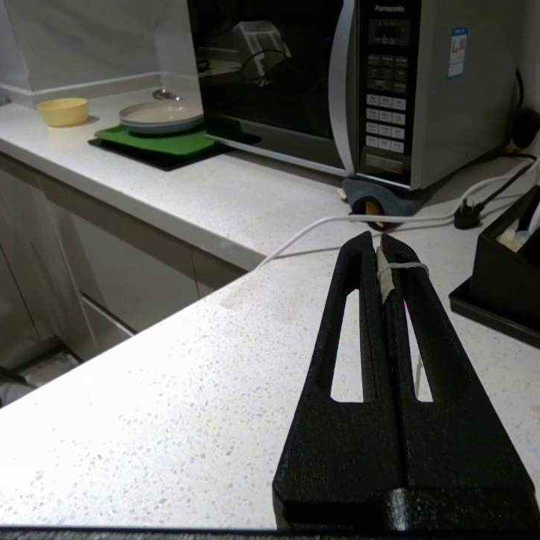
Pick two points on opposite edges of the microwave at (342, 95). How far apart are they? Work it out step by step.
Real size ≈ 56.0 cm
Endpoints: (201, 95), (512, 95)
Size in pixels = 512 - 201 = 311 px
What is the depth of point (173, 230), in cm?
76.0
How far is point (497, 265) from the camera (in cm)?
45.8
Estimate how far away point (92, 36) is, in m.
1.35
